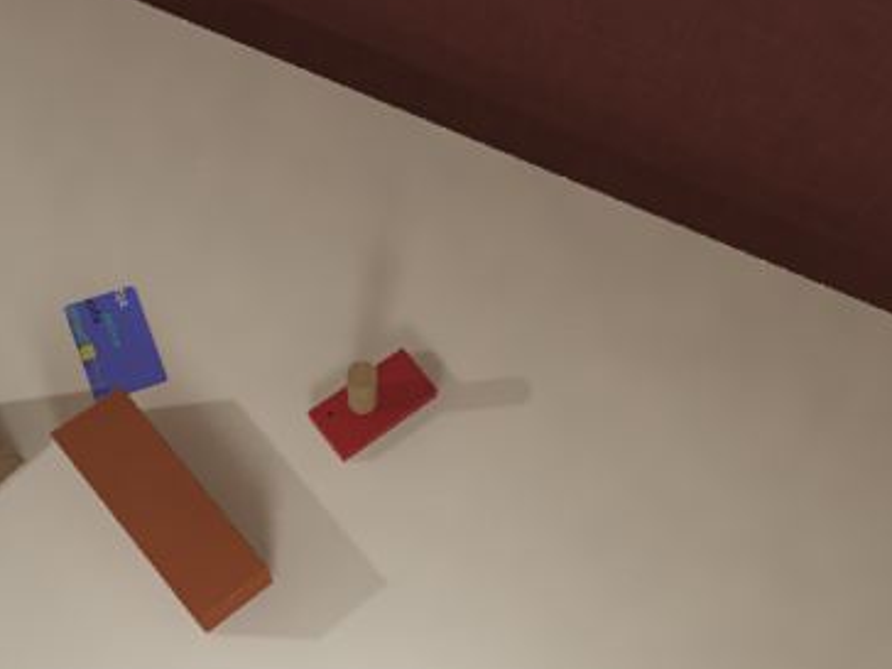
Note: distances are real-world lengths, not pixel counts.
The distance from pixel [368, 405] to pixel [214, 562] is 16 cm.
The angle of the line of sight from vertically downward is 24 deg.
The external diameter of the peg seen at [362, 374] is 2 cm.
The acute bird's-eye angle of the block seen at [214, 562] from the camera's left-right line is 50 deg.
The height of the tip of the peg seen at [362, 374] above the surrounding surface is 5 cm.
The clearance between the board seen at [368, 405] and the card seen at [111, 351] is 11 cm.
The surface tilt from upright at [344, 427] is 88 deg.
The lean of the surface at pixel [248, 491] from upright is 90 deg.
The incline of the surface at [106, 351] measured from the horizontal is 0 deg.
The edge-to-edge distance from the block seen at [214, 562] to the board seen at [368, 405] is 9 cm.
